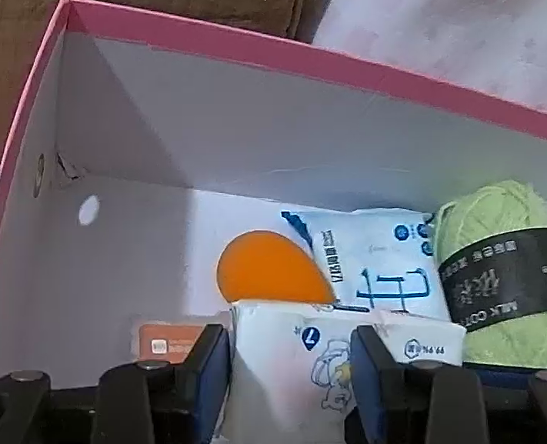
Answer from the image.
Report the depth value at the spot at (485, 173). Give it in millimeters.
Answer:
About 282 mm from the camera.
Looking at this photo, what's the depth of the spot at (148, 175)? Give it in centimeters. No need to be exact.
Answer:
It's about 28 cm away.
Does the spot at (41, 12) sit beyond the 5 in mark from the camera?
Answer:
yes
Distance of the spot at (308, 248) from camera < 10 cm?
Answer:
no
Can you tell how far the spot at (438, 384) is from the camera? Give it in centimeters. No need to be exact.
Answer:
About 9 cm from the camera.
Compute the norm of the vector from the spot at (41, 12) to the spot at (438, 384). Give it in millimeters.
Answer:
approx 196 mm
